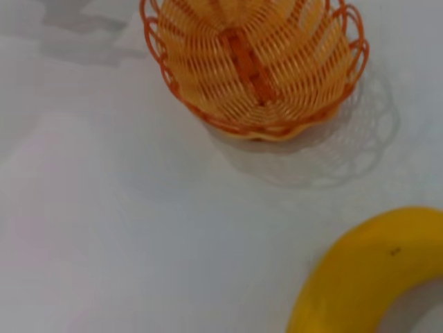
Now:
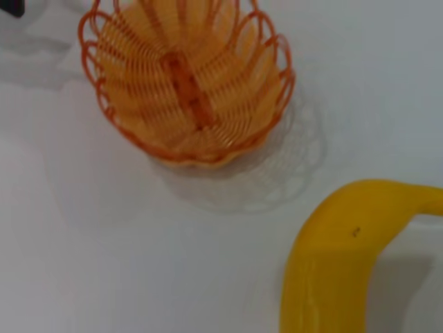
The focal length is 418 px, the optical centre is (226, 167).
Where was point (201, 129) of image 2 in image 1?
[262, 104]
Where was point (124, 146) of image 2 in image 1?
[184, 121]
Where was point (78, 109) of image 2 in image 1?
[138, 85]
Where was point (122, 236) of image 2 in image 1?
[185, 210]
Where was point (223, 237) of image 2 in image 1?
[288, 213]
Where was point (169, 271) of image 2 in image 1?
[232, 246]
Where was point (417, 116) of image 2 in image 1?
out of view
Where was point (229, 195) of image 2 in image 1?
[293, 171]
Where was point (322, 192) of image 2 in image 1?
[395, 169]
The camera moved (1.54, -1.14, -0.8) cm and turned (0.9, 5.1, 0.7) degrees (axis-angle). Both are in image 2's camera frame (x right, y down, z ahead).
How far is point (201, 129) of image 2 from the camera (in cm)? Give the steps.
Match in image 1: (262, 104)
Lens distortion: small
Corrected for the turn = (262, 104) rotated by (-0.9, -5.1, -0.7) degrees = (224, 111)
Shift in x = 224 − 201 = 23 px
Pixels from centre = 224 − 226 = -2 px
Depth = (focal length × move right − pixels from centre × move ahead) ÷ shift = (418 × 1.54 − (-2) × (-0.8)) ÷ 23 = (643.72 − 1.6) ÷ 23 = 642.12 ÷ 23 = 27.9 cm
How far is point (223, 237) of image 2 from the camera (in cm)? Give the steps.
Match in image 1: (288, 213)
Lens distortion: small
Corrected for the turn = (288, 213) rotated by (-0.9, -5.1, -0.7) degrees = (251, 219)
Shift in x = 251 − 223 = 28 px
Pixels from centre = 251 − 226 = 25 px
Depth = (focal length × move right − pixels from centre × move ahead) ÷ shift = (418 × 1.54 − 25 × (-0.8)) ÷ 28 = (643.72 − (-20)) ÷ 28 = 663.72 ÷ 28 = 23.7 cm
